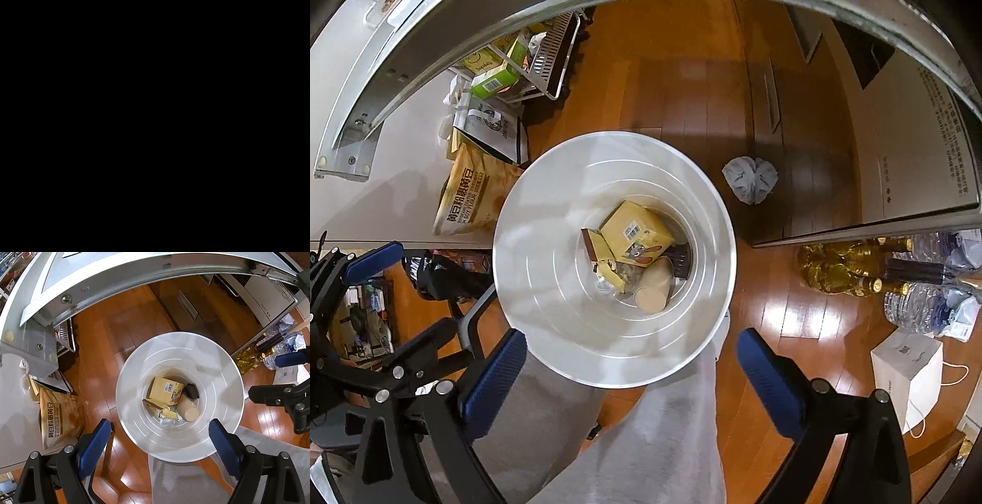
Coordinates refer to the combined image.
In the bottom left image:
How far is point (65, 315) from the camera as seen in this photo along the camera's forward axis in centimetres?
7.7

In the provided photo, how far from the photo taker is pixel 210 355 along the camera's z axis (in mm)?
323

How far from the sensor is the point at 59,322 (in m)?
0.077

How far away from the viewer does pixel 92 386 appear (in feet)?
2.574

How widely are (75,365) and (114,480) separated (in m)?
0.795

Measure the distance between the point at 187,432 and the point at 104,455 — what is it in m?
0.608

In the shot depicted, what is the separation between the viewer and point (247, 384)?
77.0cm

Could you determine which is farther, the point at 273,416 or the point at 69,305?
the point at 273,416

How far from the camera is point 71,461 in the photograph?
5.7 cm

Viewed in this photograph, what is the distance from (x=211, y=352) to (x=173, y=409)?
0.218 meters

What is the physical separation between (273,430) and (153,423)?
975 mm

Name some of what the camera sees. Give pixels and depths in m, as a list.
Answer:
- dark brown wrapper [193,390]: 0.471 m
- tan paper cup [188,408]: 0.412 m
- white bin [136,378]: 0.340 m
- tan printed snack bag [59,416]: 0.512 m
- yellow cardboard box [164,389]: 0.430 m

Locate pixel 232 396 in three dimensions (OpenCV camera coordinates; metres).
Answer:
(0.189, 0.042, 0.295)

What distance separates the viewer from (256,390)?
10.6 cm

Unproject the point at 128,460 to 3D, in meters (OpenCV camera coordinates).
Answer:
(-0.162, 0.480, 0.696)

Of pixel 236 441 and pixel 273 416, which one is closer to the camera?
pixel 236 441

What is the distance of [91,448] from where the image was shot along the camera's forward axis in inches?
2.92

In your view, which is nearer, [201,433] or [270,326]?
[270,326]
